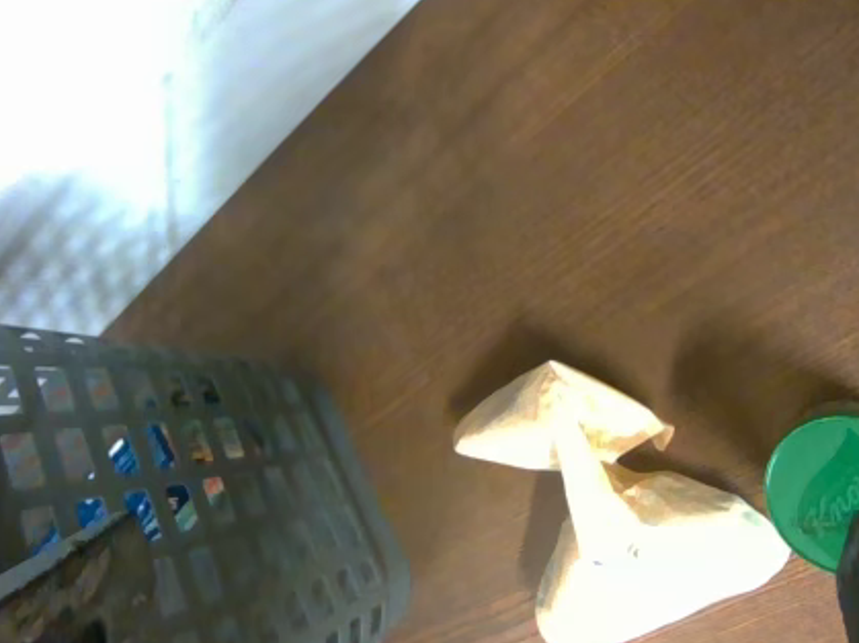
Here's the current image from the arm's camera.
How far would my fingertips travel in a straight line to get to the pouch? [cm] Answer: 25.7 cm
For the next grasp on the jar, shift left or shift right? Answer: right
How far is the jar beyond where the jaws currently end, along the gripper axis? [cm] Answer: 14.1 cm
